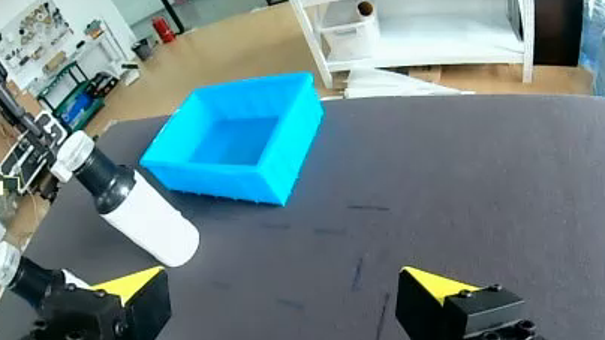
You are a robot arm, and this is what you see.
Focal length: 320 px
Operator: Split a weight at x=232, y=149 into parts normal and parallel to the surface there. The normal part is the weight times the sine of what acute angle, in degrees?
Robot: 90 deg
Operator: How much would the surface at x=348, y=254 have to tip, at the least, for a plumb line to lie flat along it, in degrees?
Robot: 90 deg
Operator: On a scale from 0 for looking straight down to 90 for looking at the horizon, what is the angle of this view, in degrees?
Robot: 45 deg
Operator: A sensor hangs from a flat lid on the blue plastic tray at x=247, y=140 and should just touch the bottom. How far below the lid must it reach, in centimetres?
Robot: 6.8 cm
